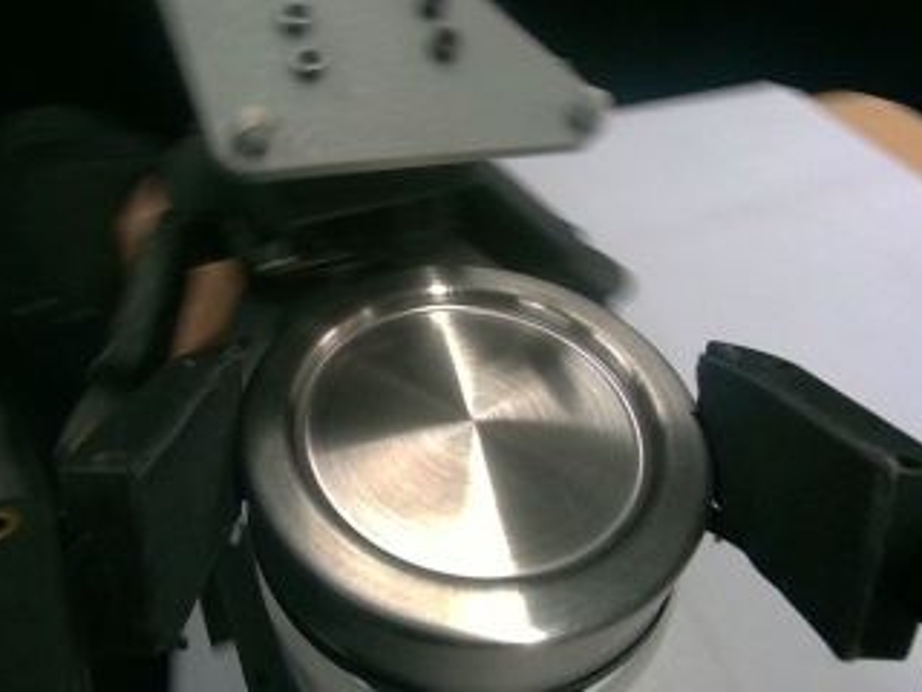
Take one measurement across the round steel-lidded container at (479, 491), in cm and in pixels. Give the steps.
Actual size ≈ 6.0 cm
Edge pixels: (249, 480), (707, 480)
Apparent size = 707 - 249 = 458 px
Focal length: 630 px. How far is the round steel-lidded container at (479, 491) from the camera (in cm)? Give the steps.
Depth = focal length * actual size / apparent size = 630 * 6.0 / 458 = 8.3 cm
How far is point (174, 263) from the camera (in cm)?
13.6
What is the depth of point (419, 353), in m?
0.092
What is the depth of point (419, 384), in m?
0.089
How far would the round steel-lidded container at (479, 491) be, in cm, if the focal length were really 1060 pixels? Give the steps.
Depth = focal length * actual size / apparent size = 1060 * 6.0 / 458 = 13.9 cm
